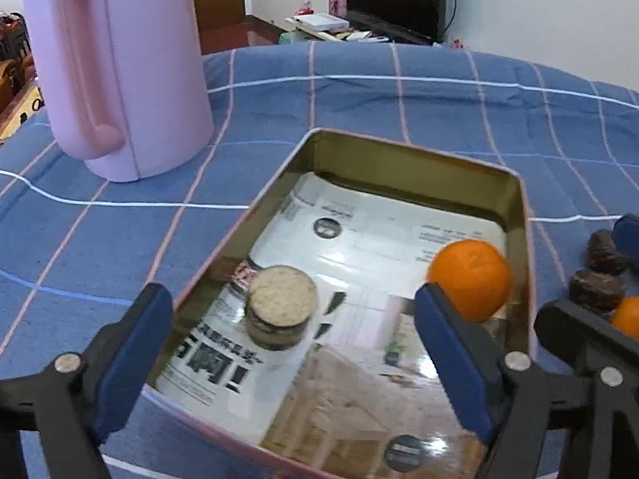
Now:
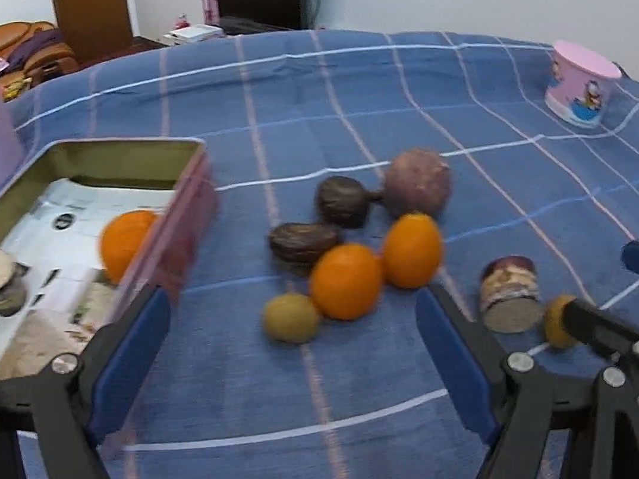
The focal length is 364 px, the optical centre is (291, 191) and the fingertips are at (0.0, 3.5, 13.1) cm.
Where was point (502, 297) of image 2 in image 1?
out of view
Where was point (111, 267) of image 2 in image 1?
[464, 300]
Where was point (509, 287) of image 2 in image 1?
out of view
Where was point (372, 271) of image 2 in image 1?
out of view
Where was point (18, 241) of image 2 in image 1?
[270, 246]
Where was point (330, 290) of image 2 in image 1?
[633, 335]
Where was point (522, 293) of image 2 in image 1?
out of view
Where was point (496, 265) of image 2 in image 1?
out of view
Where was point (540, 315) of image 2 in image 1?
out of view
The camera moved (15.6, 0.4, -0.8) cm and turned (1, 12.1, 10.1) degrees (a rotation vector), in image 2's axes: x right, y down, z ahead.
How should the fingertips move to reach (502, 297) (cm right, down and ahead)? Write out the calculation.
In image 1: out of view, so can't triangulate
Estimated depth ≈ 15.0 cm
Right of the camera ≈ 10.3 cm
Down from the camera ≈ 5.2 cm
From the fingertips = (right, down, depth) − fingertips = (10.3, 5.2, 15.0) − (0.0, 3.5, 13.1) = (10.3, 1.7, 1.9) cm
Between the fingers? no
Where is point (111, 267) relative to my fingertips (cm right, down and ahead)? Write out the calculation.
In image 1: (464, 300)
Lens distortion: too large to triangulate
Estimated depth ≈ 18.1 cm
Right of the camera ≈ -9.9 cm
Down from the camera ≈ 4.2 cm
From the fingertips = (right, down, depth) − fingertips = (-9.9, 4.2, 18.1) − (0.0, 3.5, 13.1) = (-9.9, 0.7, 5.0) cm
Between the fingers? no
